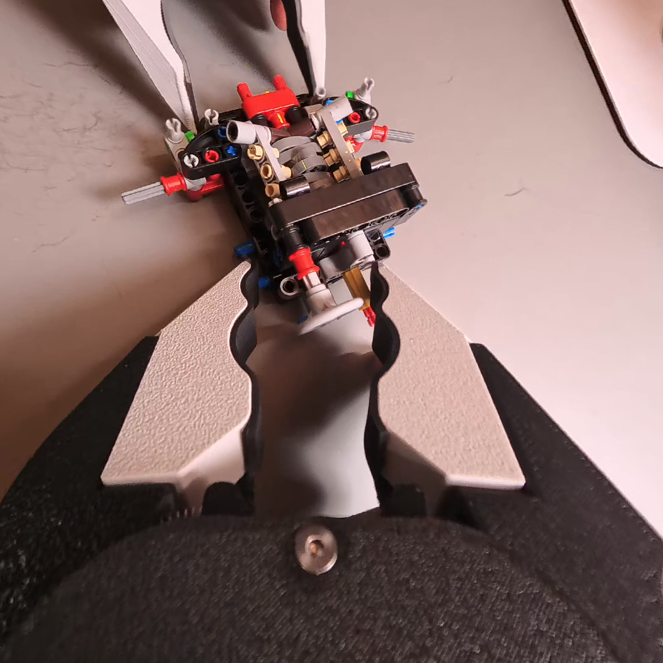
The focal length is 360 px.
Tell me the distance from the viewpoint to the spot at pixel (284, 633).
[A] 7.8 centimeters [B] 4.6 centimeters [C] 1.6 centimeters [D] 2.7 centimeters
[B] 4.6 centimeters

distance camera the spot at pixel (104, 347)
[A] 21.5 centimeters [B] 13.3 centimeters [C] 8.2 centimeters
[B] 13.3 centimeters

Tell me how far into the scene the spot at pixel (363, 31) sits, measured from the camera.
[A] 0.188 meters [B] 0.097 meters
[A] 0.188 meters

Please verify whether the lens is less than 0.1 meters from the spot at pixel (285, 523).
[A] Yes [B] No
[A] Yes

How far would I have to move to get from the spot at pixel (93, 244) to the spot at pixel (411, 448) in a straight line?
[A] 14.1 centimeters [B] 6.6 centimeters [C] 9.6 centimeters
[A] 14.1 centimeters

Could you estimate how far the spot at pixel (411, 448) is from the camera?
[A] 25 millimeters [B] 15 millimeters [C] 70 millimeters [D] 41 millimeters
[C] 70 millimeters

